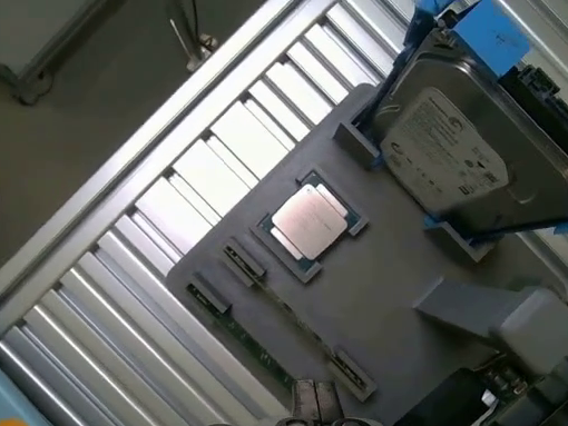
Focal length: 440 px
The span of the silver processor chip at 311,221 from edge to edge is five centimetres.
From where the picture was taken, the silver processor chip at 311,221 is about thirty centimetres away.
